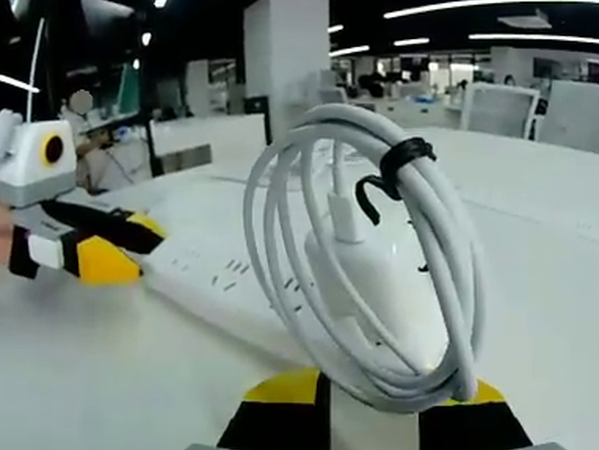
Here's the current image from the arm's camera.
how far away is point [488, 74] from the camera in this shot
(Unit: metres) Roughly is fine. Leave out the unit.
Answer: 4.2
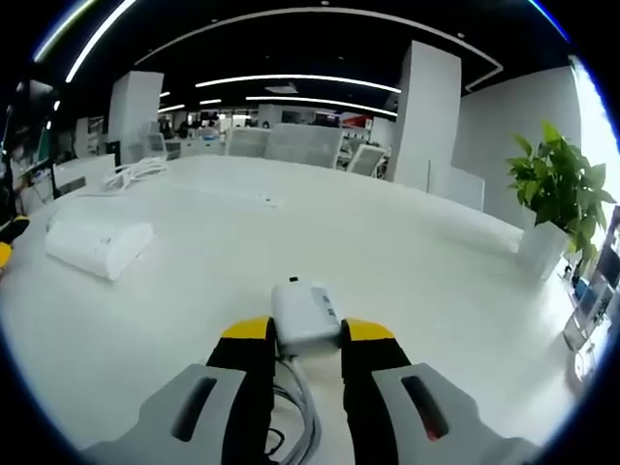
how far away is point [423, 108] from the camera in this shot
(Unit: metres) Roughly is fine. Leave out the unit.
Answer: 1.6
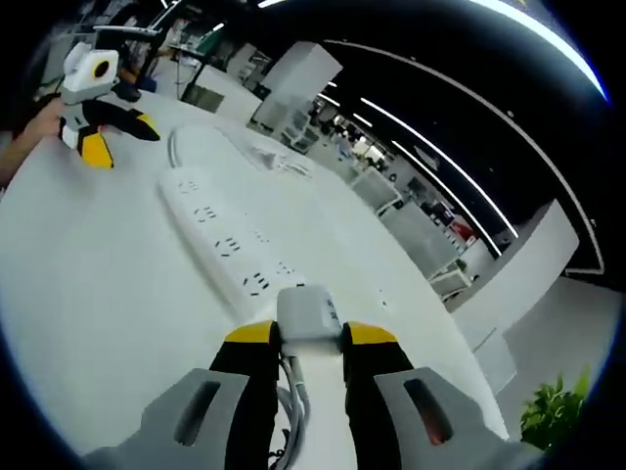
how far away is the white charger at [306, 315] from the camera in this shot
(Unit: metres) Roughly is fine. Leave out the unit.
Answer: 0.1
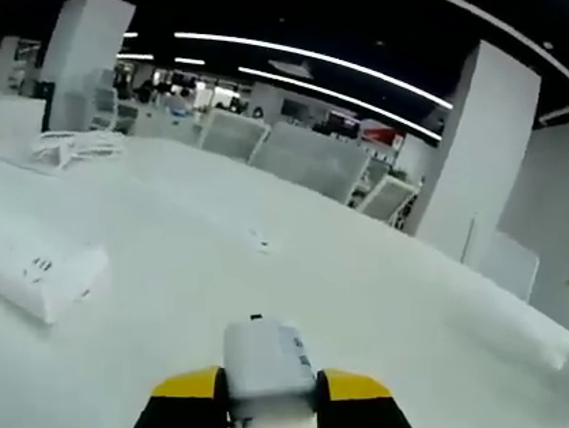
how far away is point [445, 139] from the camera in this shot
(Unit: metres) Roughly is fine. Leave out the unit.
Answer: 2.1
